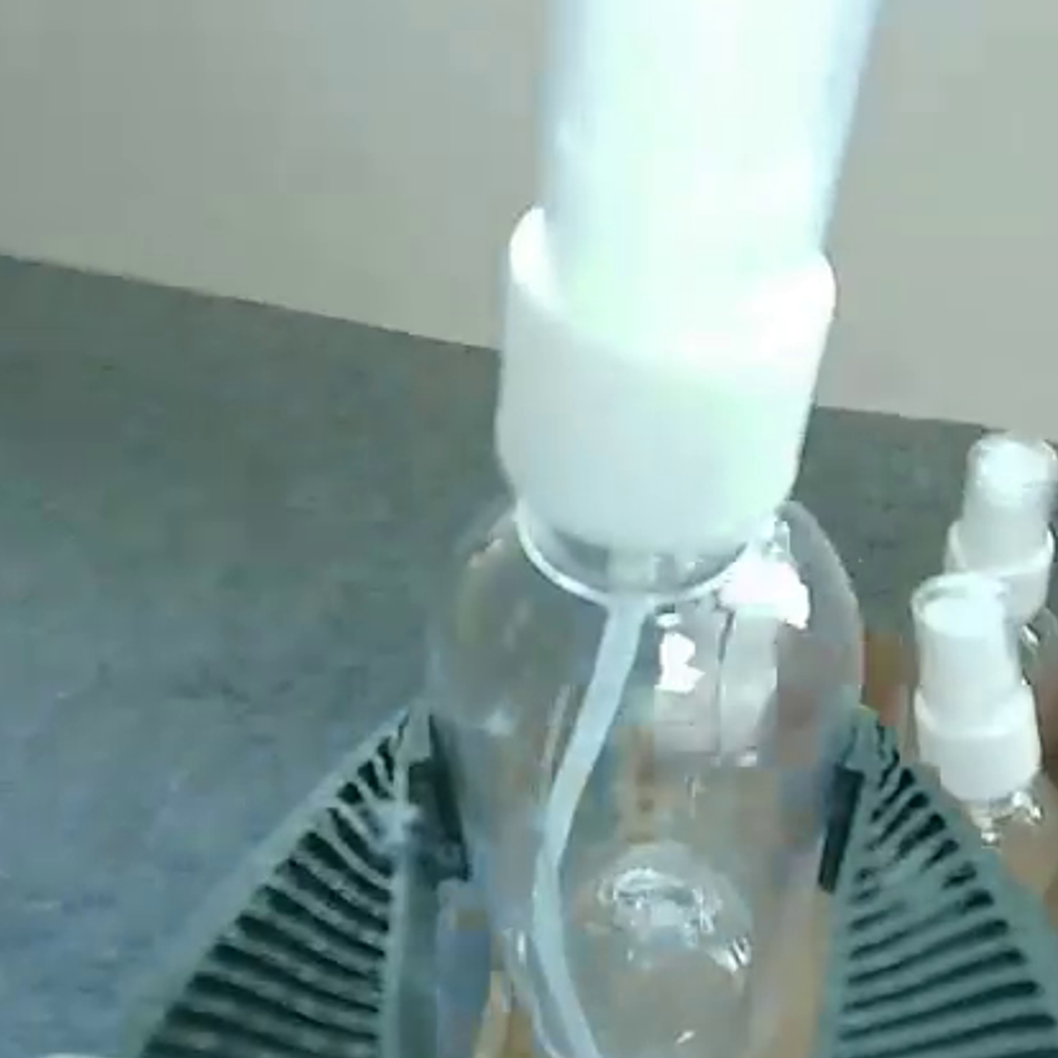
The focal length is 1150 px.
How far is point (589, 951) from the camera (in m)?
0.12
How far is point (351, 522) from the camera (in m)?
0.44
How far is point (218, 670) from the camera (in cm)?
39.3
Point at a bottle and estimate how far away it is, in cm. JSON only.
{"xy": [1003, 540], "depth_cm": 24.0}
